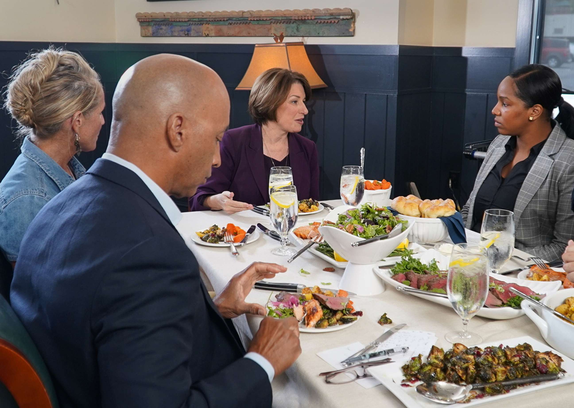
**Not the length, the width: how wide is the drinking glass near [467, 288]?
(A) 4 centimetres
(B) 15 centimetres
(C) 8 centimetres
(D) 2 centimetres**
C

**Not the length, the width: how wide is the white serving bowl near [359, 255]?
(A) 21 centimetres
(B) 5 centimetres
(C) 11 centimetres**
A

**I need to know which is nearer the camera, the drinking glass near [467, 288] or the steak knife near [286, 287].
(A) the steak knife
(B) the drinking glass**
B

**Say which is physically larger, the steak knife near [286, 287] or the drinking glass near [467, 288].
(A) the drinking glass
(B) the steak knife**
B

